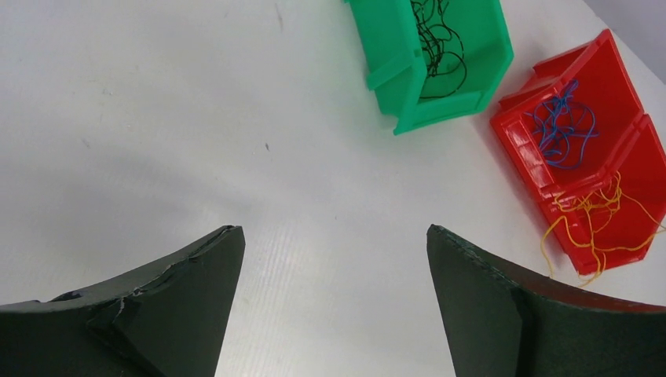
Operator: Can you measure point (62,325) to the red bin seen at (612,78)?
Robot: They're about 553 mm apart.
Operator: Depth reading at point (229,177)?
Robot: Its depth is about 282 mm.
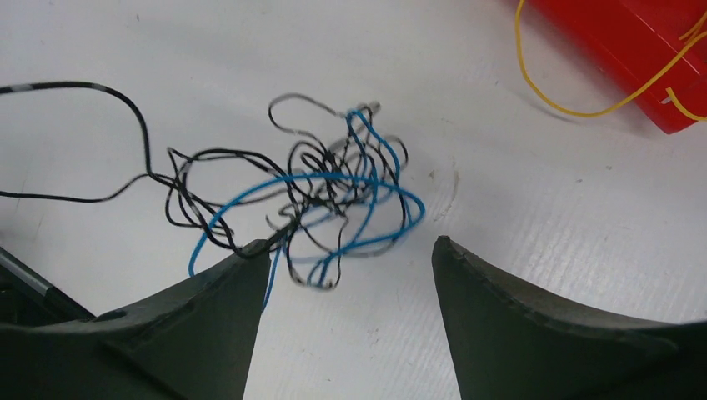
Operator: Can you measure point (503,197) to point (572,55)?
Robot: They're about 94 mm apart.
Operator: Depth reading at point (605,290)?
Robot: Its depth is about 205 mm.
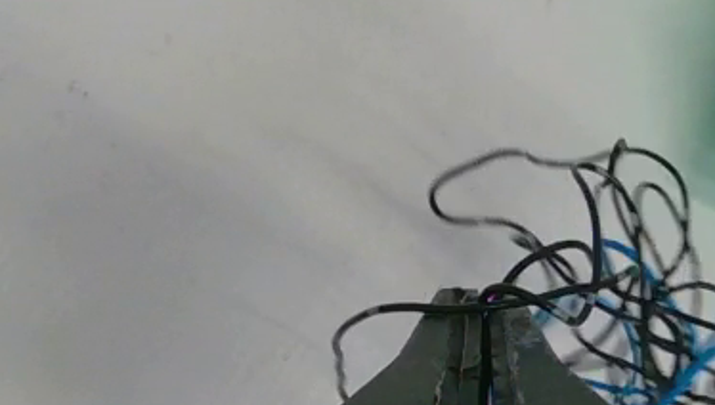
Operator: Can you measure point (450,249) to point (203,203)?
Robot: They're about 77 mm apart.
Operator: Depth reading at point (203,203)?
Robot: Its depth is about 254 mm.
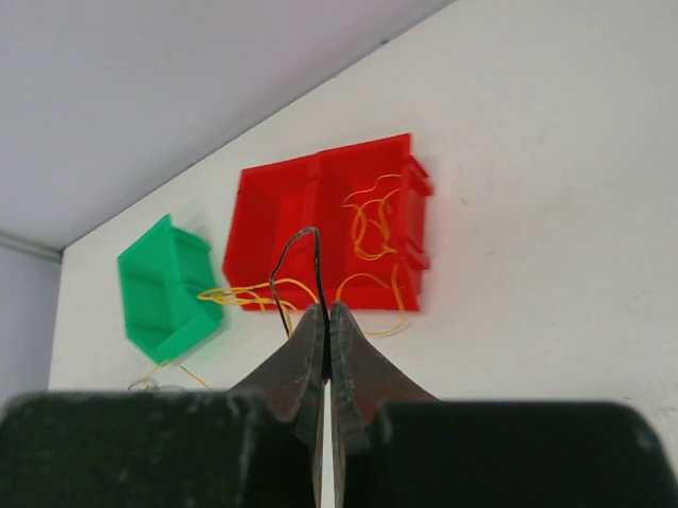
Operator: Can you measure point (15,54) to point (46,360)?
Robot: They're about 583 mm apart.
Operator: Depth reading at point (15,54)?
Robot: Its depth is about 590 mm.
